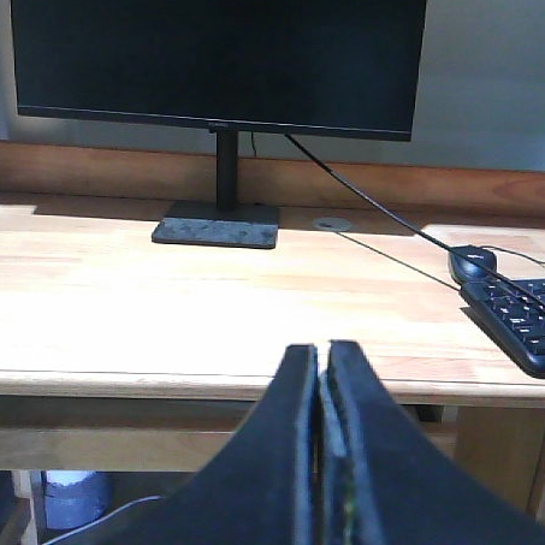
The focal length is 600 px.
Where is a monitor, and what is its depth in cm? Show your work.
Pixel: (219, 46)
Endpoints: (17, 108), (414, 108)
Span in the image = 414 - 17 = 397 px
Real span ≈ 55.3 cm
Distance = focal length × real span / span in the image = 600 × 55.3 / 397 = 83.6 cm
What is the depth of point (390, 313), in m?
0.69
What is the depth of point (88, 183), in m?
1.04
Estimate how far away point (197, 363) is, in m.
0.57
